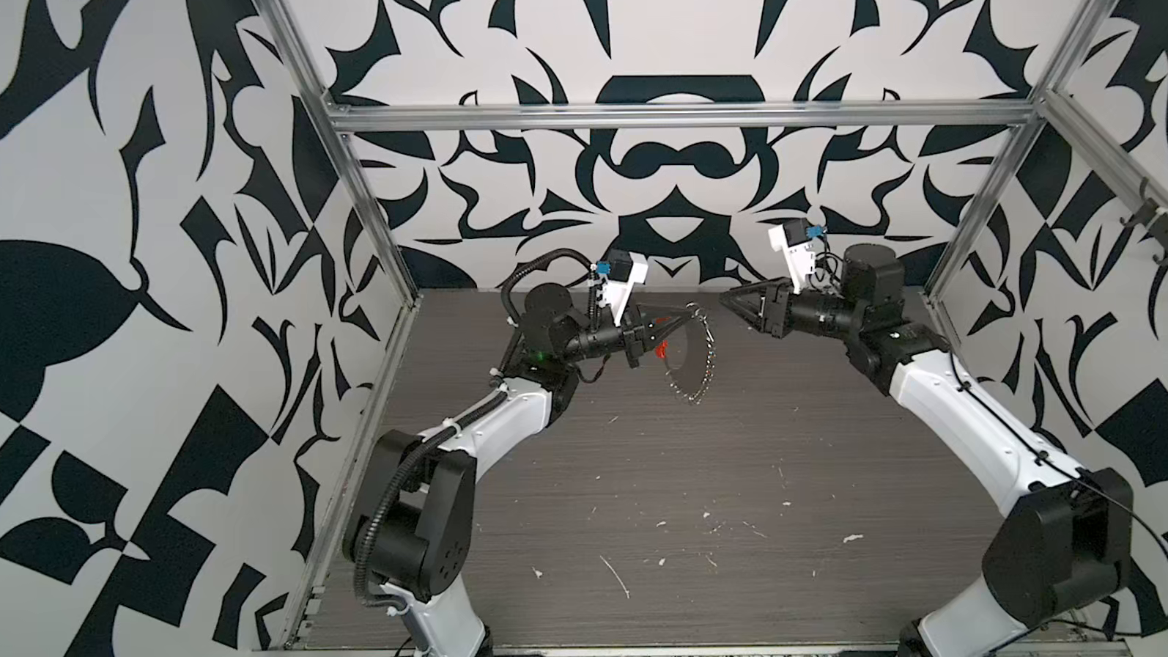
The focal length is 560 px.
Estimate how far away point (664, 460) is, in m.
0.982
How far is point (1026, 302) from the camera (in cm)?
99.6
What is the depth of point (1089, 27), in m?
0.841
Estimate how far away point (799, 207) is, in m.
1.122
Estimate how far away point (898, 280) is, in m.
0.625
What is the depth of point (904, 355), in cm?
59.6
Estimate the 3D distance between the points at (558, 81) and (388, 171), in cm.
38.6
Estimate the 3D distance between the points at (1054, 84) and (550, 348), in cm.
92.7
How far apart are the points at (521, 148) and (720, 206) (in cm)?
40.3
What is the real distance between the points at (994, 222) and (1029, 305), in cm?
20.1
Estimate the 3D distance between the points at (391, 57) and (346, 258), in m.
0.374
